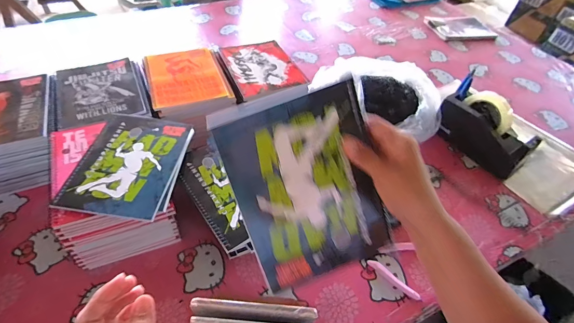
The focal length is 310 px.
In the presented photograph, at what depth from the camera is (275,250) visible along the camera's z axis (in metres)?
0.326

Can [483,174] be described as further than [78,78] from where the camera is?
Yes

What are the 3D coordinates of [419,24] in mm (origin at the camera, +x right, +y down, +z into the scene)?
(487, -506, 1186)

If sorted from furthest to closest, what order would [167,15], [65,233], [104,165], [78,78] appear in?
[167,15], [78,78], [104,165], [65,233]

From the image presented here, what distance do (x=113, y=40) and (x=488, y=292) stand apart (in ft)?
3.794

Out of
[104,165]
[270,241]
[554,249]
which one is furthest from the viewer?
[554,249]

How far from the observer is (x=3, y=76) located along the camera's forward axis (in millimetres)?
804

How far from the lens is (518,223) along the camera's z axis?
620 mm

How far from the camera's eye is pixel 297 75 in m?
0.696

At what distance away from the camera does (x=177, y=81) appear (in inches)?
25.54

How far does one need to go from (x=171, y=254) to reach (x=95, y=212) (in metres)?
0.146

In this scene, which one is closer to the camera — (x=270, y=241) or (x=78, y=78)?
(x=270, y=241)

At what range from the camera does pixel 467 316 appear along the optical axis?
0.333 meters

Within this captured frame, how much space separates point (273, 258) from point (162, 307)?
24.7 cm

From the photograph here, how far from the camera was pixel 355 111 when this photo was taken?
0.316 metres

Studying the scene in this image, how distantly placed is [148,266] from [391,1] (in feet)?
4.384

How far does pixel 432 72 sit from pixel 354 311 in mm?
781

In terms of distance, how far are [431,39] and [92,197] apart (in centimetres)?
116.7

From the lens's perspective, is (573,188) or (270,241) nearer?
(270,241)

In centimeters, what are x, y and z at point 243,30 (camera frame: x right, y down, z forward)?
(-15.3, -44.9, 107.8)

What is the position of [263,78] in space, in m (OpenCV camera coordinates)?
(-0.053, -0.181, 0.681)

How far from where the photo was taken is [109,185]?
45.0cm

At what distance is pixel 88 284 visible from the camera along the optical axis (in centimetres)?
47.1
